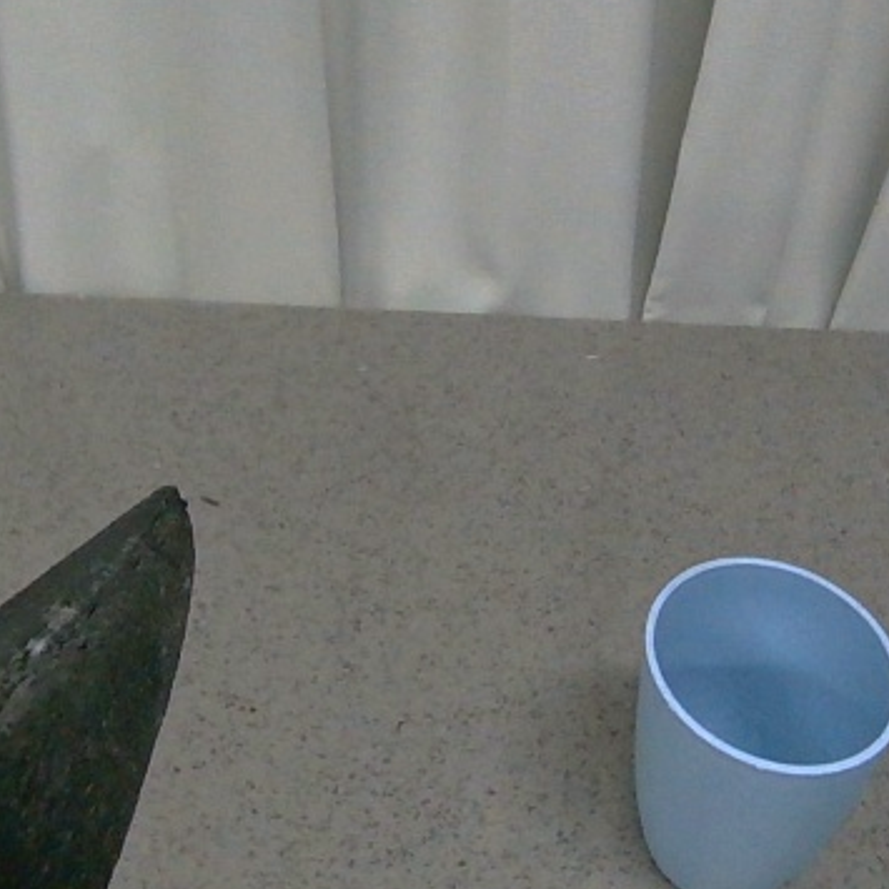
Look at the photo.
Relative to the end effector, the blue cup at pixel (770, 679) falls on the right.
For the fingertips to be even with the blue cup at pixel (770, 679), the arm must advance 17 centimeters.
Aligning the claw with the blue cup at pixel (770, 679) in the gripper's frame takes 8 centimeters to the right and 21 centimeters down.
